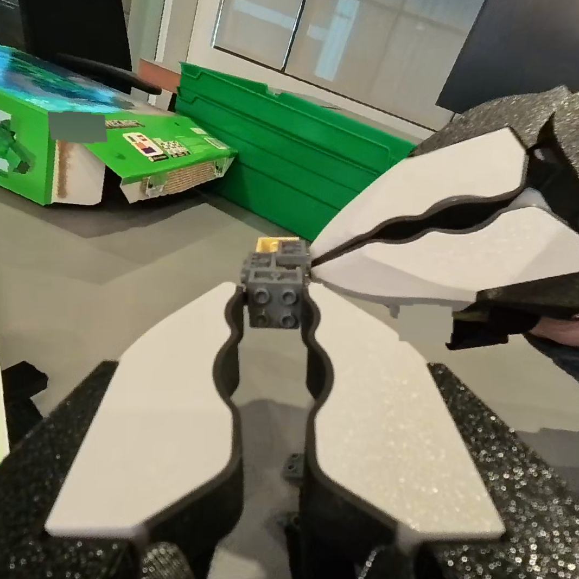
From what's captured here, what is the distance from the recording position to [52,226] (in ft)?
1.15

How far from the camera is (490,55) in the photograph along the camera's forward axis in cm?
241.1

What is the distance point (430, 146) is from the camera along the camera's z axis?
0.561 ft

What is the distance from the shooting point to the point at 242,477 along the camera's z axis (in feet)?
0.25

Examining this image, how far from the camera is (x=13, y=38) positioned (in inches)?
118.93

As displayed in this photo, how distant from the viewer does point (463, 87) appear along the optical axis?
2492 millimetres

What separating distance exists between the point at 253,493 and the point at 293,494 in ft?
0.07

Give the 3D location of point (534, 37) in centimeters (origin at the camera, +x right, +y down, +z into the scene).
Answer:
(120.6, -123.8, 233.8)

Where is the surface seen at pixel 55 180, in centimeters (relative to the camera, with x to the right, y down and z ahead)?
(-19.7, -8.7, 36.2)

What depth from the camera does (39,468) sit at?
6.8 centimetres

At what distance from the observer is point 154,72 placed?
2.590 ft

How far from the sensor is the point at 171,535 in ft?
0.20

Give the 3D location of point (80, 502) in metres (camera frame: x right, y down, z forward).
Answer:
(-0.032, 0.033, 0.063)
